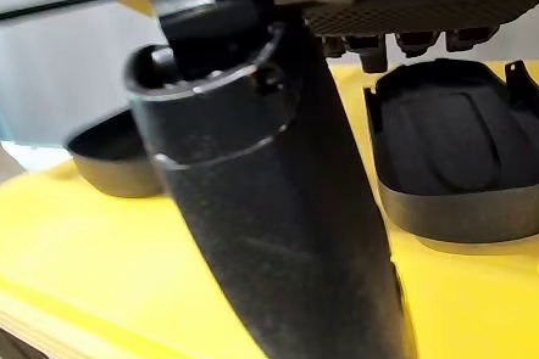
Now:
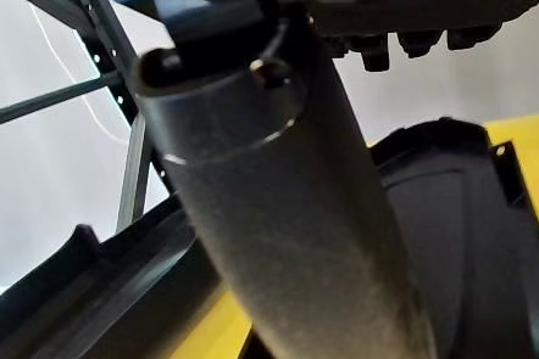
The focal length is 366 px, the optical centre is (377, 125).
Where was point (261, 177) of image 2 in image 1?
on the gripper
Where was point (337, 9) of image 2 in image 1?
on the gripper
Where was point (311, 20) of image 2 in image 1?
on the gripper
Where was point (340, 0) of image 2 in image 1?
on the gripper
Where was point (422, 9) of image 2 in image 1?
on the gripper
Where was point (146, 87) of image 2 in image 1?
on the gripper
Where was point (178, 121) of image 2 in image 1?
on the gripper
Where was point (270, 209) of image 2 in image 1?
on the gripper
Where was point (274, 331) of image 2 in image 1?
on the gripper
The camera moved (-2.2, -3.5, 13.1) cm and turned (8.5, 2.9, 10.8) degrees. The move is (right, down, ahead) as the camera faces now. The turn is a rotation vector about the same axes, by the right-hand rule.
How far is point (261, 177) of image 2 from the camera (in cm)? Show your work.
Match in image 1: it moves with the camera, so can't triangulate
Estimated depth ~ 6.0 cm
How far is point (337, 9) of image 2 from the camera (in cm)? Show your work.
Match in image 1: it moves with the camera, so can't triangulate
Estimated depth ~ 6.7 cm
